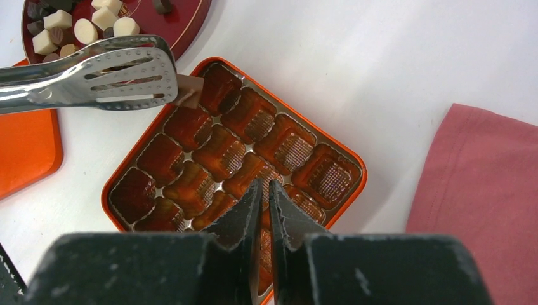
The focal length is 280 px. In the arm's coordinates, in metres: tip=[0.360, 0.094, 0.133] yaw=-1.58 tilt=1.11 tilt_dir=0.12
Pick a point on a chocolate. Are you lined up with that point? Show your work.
Chocolate: pixel (34, 27)
Where the gripper would land if it went straight down: (297, 196)
Gap right in the picture: about -0.362 m
Gap up in the picture: about 0.239 m
Picture right, in the arm's axes = (cos(yaw), sin(yaw)) = (cos(-1.58), sin(-1.58)) = (-0.009, -1.000)
Picture up, in the arm's axes = (-sin(yaw), cos(yaw)) = (1.000, -0.009)
Move = gap right * picture right + gap up * picture up = -0.362 * (-0.009, -1.000) + 0.239 * (1.000, -0.009) = (0.242, 0.360) m
Target = tip + move = (0.360, 0.094) + (0.242, 0.360) = (0.602, 0.454) m
Distance to move = sqrt(0.242^2 + 0.360^2) = 0.434 m
Lined up (within 0.02 m)? 0.434 >= 0.02, so no
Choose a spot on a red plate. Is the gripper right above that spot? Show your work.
Red plate: pixel (176, 25)
Where the gripper would land if it went straight down: (297, 196)
Gap right in the picture: about -0.145 m
Gap up in the picture: about 0.212 m
Picture right, in the arm's axes = (cos(yaw), sin(yaw)) = (cos(-1.58), sin(-1.58)) = (-0.009, -1.000)
Picture up, in the arm's axes = (-sin(yaw), cos(yaw)) = (1.000, -0.009)
Move = gap right * picture right + gap up * picture up = -0.145 * (-0.009, -1.000) + 0.212 * (1.000, -0.009) = (0.213, 0.143) m
Target = tip + move = (0.360, 0.094) + (0.213, 0.143) = (0.573, 0.237) m
Distance to move = sqrt(0.213^2 + 0.143^2) = 0.257 m
Lined up (within 0.02 m)? 0.257 >= 0.02, so no
